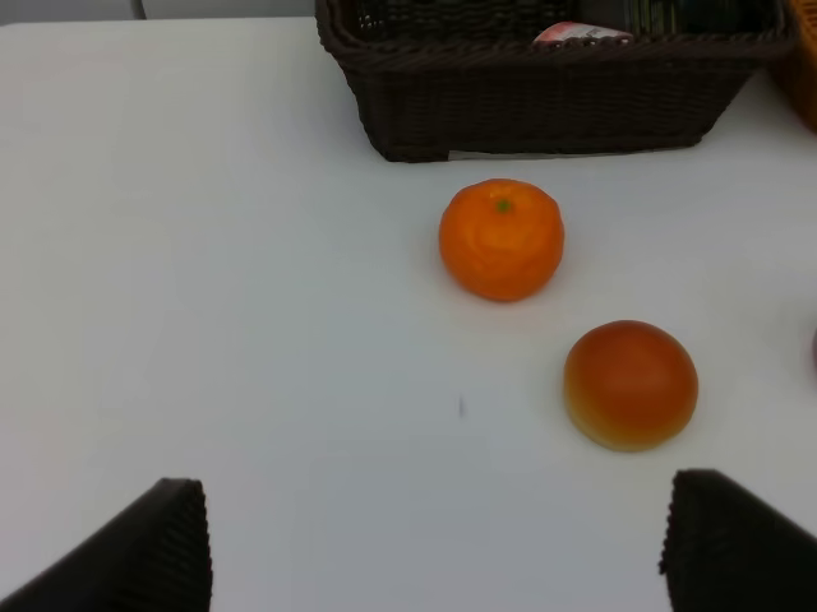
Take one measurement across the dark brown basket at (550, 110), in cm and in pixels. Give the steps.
True span ≈ 23.2 cm
Edge pixels: (347, 81), (746, 81)
Span in the image = 746 - 347 = 399 px
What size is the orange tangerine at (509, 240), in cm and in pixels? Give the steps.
True span ≈ 6.8 cm
Edge pixels: (439, 240), (563, 240)
Span in the image = 563 - 439 = 124 px
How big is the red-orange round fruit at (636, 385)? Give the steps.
True span ≈ 6.1 cm
Edge pixels: (563, 385), (697, 385)
Span in the image = 697 - 563 = 134 px
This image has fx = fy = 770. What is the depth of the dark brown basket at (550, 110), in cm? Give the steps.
Distance from the camera = focal length * true span / span in the image = 770 * 23.2 / 399 = 44.8 cm
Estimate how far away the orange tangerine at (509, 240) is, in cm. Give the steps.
Distance from the camera = focal length * true span / span in the image = 770 * 6.8 / 124 = 42.2 cm
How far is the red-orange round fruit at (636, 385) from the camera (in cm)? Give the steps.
Distance from the camera = focal length * true span / span in the image = 770 * 6.1 / 134 = 35.1 cm
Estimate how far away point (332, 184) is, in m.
0.490
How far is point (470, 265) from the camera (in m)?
0.418
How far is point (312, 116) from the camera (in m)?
0.528
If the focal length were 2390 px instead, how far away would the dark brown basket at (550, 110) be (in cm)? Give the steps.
Distance from the camera = focal length * true span / span in the image = 2390 * 23.2 / 399 = 139.0 cm
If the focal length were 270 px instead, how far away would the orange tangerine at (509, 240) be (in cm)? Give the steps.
Distance from the camera = focal length * true span / span in the image = 270 * 6.8 / 124 = 14.8 cm
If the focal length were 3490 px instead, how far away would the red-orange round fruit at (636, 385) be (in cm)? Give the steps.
Distance from the camera = focal length * true span / span in the image = 3490 * 6.1 / 134 = 158.9 cm
